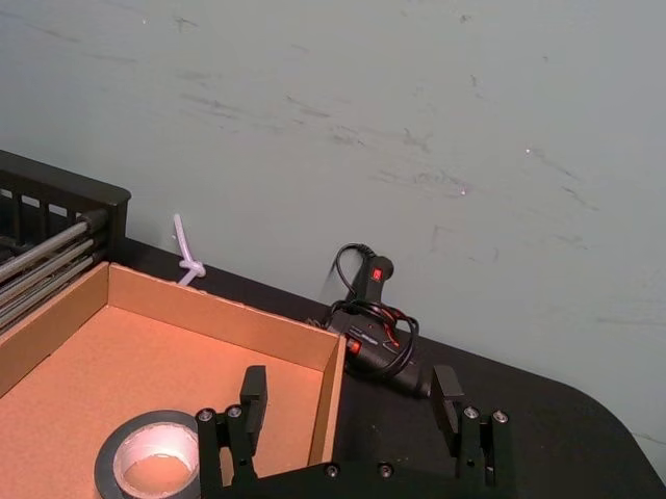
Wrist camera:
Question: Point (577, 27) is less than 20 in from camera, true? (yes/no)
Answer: Yes.

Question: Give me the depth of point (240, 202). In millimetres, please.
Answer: 399 mm.

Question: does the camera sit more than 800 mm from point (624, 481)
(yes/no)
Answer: No.

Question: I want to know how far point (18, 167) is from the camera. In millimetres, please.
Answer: 311 mm.

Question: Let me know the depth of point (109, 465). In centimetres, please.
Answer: 20.7 cm.

